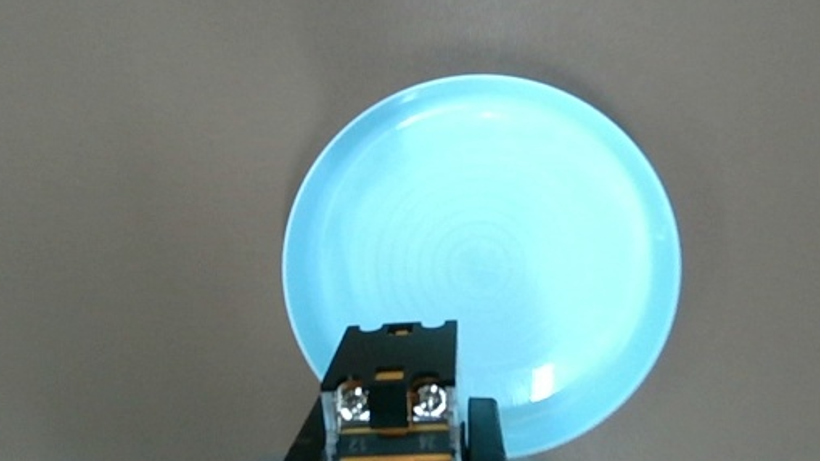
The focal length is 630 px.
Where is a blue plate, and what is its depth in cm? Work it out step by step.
Location: (483, 203)
Edges: (306, 179), (670, 327)
Span in pixels = sqrt((670 - 306)^2 + (327 - 179)^2) = 393 px
True span: about 18.4 cm
Depth = focal length * true span / span in pixels = 630 * 18.4 / 393 = 29.5 cm
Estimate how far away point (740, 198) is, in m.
0.30
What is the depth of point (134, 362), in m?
0.32
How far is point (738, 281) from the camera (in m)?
0.31
